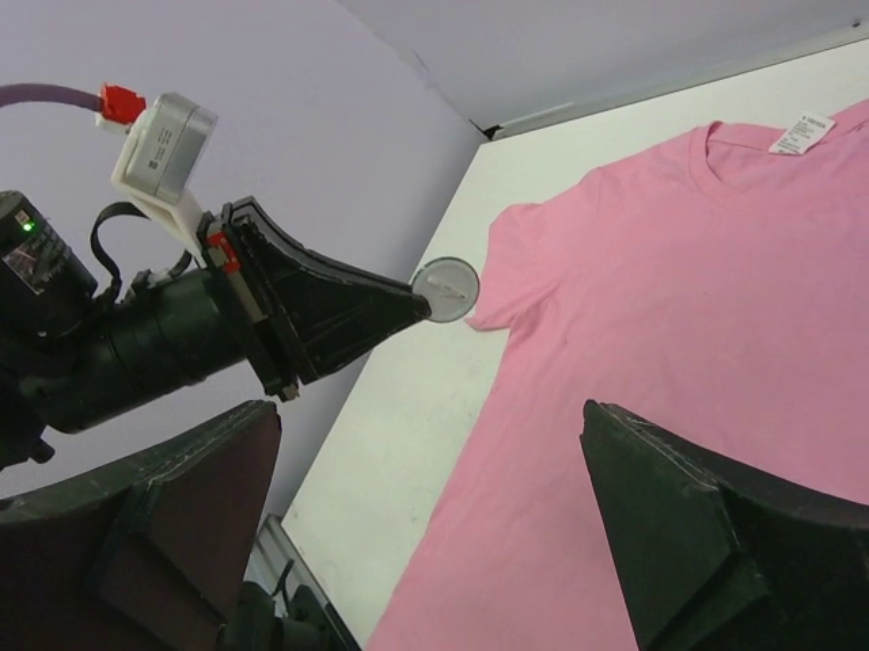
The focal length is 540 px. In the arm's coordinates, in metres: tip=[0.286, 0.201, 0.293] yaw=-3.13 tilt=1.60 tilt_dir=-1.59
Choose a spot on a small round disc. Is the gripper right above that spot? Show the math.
Small round disc: pixel (448, 281)
Going straight down, the gripper lands at: (801, 600)
Error right in the picture: about -0.060 m
Error up in the picture: about 0.148 m
Picture right, in the arm's axes = (cos(yaw), sin(yaw)) = (cos(-3.13), sin(-3.13)) = (-1.000, -0.012)
Picture up, in the arm's axes = (-sin(yaw), cos(yaw)) = (0.012, -1.000)
Move = error right * picture right + error up * picture up = -0.060 * (-1.000, -0.012) + 0.148 * (0.012, -1.000) = (0.062, -0.147) m
New position = tip + move = (0.286, 0.201) + (0.062, -0.147) = (0.348, 0.054) m
Distance to move = sqrt(0.062^2 + (-0.147)^2) = 0.160 m
Lined up (within 0.02 m)? 0.160 >= 0.02, so no
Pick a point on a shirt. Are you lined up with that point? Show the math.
Shirt: pixel (686, 290)
Going straight down, the gripper lands at: (801, 600)
Error right in the picture: about 0.013 m, ignoring height (the point only appears left of the landing spot because of the viewpoint)
Error up in the picture: about 0.246 m
Picture right, in the arm's axes = (cos(yaw), sin(yaw)) = (cos(-3.13), sin(-3.13)) = (-1.000, -0.012)
Picture up, in the arm's axes = (-sin(yaw), cos(yaw)) = (0.012, -1.000)
Move = error right * picture right + error up * picture up = 0.013 * (-1.000, -0.012) + 0.246 * (0.012, -1.000) = (-0.010, -0.246) m
New position = tip + move = (0.286, 0.201) + (-0.010, -0.246) = (0.276, -0.045) m
Distance to move = sqrt((-0.010)^2 + (-0.246)^2) = 0.246 m
Lined up (within 0.02 m)? 0.246 >= 0.02, so no
